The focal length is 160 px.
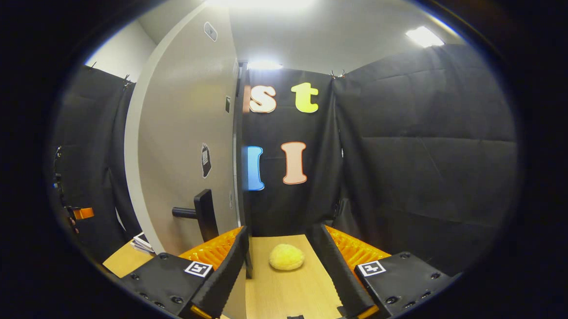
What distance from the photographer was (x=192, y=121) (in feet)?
0.662

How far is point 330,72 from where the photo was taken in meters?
1.048

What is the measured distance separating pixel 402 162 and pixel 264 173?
74.4 centimetres

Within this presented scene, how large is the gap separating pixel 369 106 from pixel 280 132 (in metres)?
0.560

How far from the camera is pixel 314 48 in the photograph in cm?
91.6

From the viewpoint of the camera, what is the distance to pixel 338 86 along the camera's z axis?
3.164 ft

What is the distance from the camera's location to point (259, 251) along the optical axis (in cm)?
67.4

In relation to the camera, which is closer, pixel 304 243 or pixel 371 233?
pixel 371 233

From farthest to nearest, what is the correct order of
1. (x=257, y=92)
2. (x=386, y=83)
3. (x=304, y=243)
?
(x=257, y=92) → (x=304, y=243) → (x=386, y=83)

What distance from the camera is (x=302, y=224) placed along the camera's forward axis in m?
0.988

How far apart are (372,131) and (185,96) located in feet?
2.627

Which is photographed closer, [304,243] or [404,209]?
[404,209]

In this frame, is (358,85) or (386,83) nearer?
(386,83)

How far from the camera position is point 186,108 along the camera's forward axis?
17.9cm

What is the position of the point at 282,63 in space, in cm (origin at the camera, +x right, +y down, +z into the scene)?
(-1.1, -83.5, 98.2)

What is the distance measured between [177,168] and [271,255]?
0.604m

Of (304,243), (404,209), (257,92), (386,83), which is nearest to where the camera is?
(404,209)

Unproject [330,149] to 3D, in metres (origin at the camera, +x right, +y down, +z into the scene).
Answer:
(0.303, -0.073, 0.983)

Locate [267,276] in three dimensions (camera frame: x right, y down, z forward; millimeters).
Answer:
(-69, 550, 470)

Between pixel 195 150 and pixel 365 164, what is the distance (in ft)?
2.541

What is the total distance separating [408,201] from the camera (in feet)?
1.545

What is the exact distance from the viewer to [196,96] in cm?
20.2

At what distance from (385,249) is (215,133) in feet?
2.841
